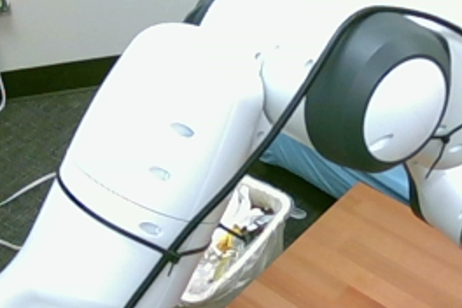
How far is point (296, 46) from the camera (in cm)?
44.0
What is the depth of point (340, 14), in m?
0.438
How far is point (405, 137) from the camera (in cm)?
43.4
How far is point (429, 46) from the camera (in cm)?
43.1
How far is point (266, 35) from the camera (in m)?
0.458
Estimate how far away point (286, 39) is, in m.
0.446
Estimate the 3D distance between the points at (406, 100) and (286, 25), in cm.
9.7
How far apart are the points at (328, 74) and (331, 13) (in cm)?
4.9
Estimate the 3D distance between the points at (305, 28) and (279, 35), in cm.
2.0
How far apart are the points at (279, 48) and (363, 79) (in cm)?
7.1
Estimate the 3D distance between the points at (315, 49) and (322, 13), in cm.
3.0
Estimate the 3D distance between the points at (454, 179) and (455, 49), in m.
0.309
